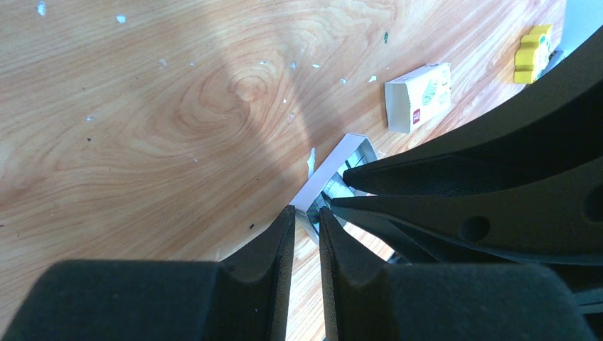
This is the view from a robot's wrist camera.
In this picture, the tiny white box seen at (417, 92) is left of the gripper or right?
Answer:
right
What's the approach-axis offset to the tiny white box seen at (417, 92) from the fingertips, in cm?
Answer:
around 7.5 cm
